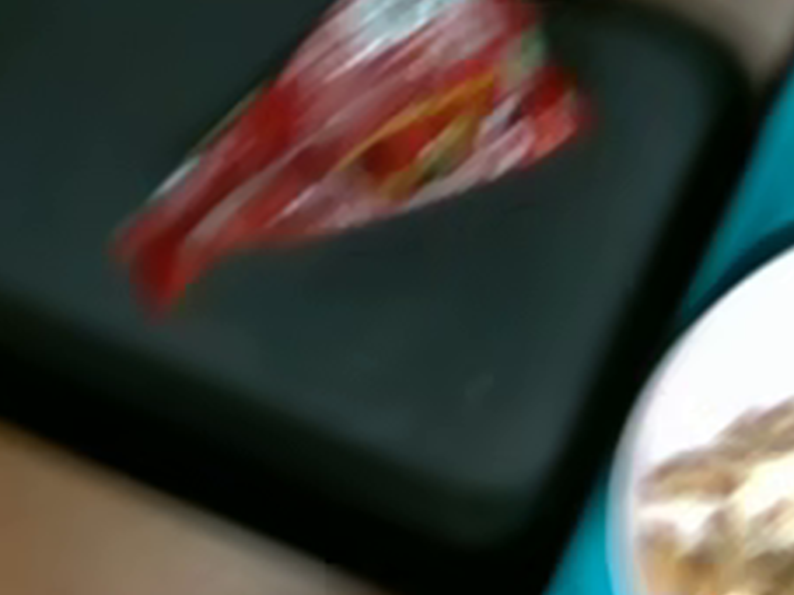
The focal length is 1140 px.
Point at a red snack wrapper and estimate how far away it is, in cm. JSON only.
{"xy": [421, 103], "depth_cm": 31.0}
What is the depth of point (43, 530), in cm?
39.6
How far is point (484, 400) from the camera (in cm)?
35.2
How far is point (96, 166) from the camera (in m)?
0.356
